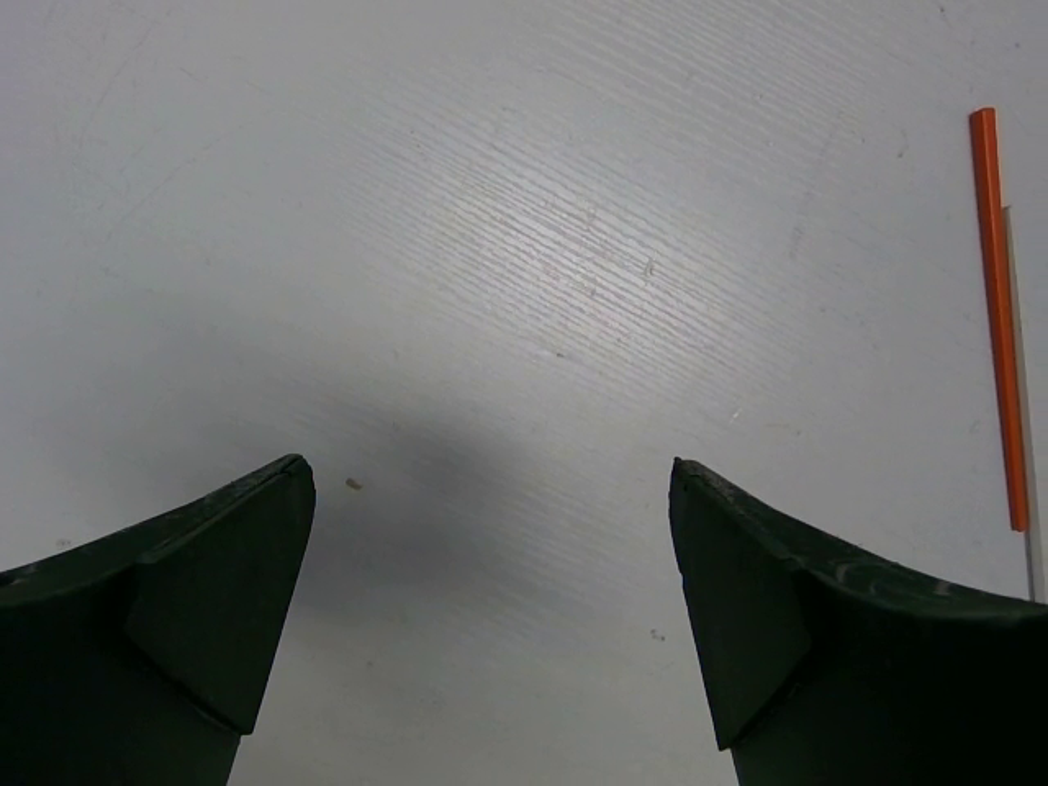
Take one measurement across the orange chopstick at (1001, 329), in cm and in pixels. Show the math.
Real span ≈ 18.6 cm
Edge pixels: (981, 108), (1021, 531)
Span in pixels = √((1021 - 981)² + (531 - 108)²) = 425 px
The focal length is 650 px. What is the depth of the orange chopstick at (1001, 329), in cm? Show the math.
Depth = focal length × real span / span in pixels = 650 × 18.6 / 425 = 28.4 cm
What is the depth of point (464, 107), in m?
0.255
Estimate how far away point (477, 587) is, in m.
0.275
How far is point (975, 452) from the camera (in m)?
0.286
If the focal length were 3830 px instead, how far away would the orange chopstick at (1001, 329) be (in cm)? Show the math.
Depth = focal length × real span / span in pixels = 3830 × 18.6 / 425 = 167.6 cm
